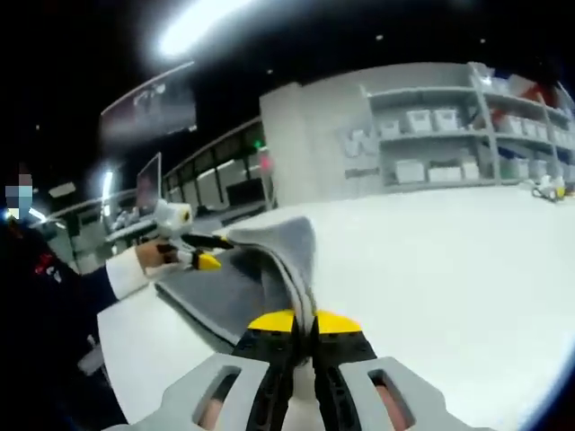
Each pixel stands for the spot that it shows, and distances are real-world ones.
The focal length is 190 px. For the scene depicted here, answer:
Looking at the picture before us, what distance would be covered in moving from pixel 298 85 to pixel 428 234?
2.998m

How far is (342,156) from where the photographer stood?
2.568m

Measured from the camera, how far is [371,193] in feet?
8.403

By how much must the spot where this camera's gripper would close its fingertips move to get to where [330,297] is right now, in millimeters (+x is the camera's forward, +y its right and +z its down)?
(74, 24, 28)

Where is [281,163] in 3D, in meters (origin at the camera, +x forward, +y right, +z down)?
(2.743, -0.260, -0.890)

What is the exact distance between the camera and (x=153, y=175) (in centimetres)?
56.6

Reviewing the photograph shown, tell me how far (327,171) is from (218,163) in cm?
274.2

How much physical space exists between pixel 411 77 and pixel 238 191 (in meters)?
3.567

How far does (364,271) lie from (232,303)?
17.4 cm

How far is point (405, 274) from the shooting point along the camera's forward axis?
20.7 cm

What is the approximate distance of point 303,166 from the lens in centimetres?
264.3

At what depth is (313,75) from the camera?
234.7 centimetres

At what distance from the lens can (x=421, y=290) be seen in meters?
0.166

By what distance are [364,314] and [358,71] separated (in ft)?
10.409

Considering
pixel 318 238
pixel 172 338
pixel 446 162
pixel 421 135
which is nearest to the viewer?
pixel 172 338

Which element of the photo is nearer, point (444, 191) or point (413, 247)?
point (413, 247)

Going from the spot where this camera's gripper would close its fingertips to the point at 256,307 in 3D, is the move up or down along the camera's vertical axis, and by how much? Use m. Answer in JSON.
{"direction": "down", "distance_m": 0.030}

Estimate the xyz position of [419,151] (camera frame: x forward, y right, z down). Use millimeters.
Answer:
(2078, 1619, -978)

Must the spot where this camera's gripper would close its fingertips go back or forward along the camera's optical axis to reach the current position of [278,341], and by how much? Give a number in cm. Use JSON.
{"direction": "back", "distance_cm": 5.5}

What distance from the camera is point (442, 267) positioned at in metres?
0.193

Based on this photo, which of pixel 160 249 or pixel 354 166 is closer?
pixel 160 249

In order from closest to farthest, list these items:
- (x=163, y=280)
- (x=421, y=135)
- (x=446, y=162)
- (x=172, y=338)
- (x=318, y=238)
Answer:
1. (x=172, y=338)
2. (x=163, y=280)
3. (x=318, y=238)
4. (x=421, y=135)
5. (x=446, y=162)

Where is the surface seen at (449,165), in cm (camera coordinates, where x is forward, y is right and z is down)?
(191.9, 205.2, -79.1)

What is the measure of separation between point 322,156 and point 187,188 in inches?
157.75

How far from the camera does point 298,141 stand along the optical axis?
2567 mm

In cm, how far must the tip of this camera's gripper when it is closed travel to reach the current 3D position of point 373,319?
6.9

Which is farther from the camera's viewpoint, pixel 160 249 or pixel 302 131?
pixel 302 131
